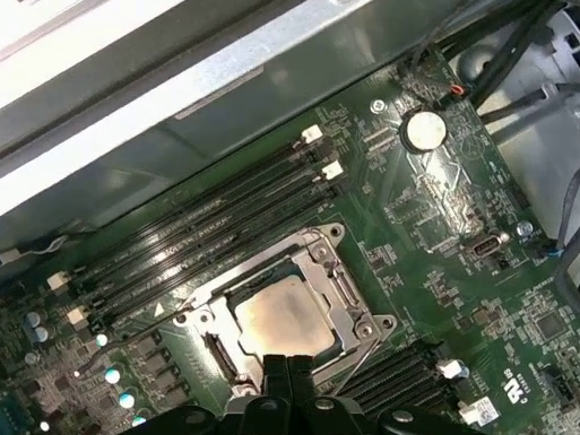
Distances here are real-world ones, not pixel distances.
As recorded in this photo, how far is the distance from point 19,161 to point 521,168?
25.1cm

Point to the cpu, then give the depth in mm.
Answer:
(280, 318), 232 mm

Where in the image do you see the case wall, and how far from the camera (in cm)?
(241, 74), 8.9 cm

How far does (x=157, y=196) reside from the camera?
0.232m

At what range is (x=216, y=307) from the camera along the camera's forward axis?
23.0cm

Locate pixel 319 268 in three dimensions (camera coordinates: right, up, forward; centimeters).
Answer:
(1.5, -2.6, 23.3)

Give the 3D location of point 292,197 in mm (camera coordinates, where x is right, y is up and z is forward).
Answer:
(1, 11, 235)

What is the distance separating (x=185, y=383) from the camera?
9.39 inches

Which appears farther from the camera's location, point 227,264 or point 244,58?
point 227,264

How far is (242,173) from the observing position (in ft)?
0.769

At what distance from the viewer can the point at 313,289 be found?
23.3 centimetres

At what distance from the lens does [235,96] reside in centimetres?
14.4

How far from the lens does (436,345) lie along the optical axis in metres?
0.228

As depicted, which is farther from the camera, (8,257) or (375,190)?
(375,190)

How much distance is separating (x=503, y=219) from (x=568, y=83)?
3.55 inches

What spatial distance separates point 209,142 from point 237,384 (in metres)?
0.128

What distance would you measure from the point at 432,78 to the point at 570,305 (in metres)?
0.140

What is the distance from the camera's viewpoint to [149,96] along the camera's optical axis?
0.088 meters
